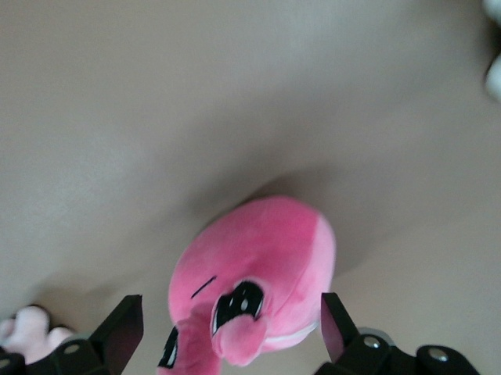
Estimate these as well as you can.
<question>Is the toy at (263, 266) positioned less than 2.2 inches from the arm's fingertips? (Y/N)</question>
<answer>N</answer>
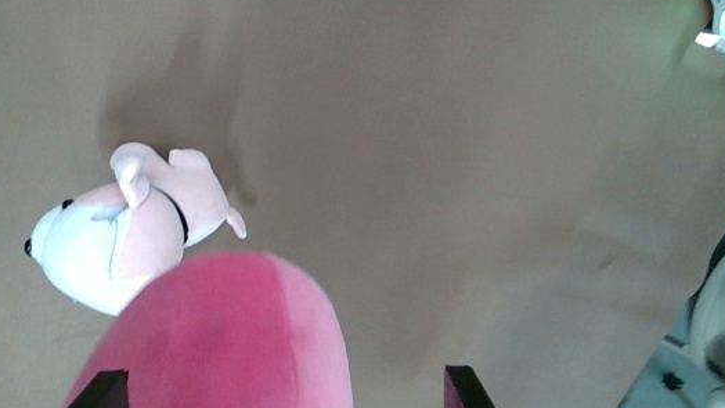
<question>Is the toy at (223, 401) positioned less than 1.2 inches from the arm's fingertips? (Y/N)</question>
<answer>N</answer>
